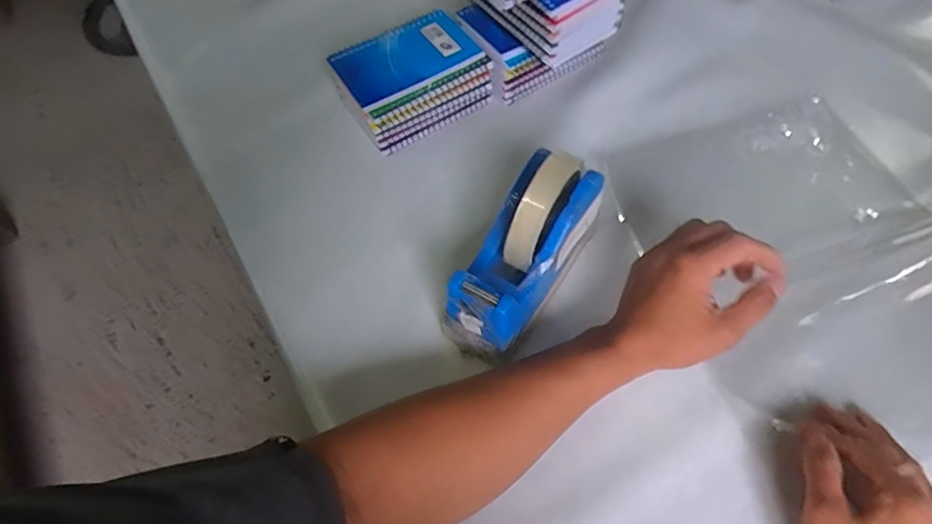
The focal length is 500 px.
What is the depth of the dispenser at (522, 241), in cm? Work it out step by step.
Endpoints: (583, 163), (458, 349)
Actual size ≈ 16.8 cm
Apparent size = sqrt((583 - 458)^2 + (349 - 163)^2) = 224 px
Distance from the camera = focal length * actual size / apparent size = 500 * 16.8 / 224 = 37.5 cm
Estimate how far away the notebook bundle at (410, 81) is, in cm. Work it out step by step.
Endpoints: (349, 108), (479, 46)
Actual size ≈ 14.5 cm
Apparent size = sqrt((479 - 349)^2 + (108 - 46)^2) = 144 px
Distance from the camera = focal length * actual size / apparent size = 500 * 14.5 / 144 = 50.3 cm
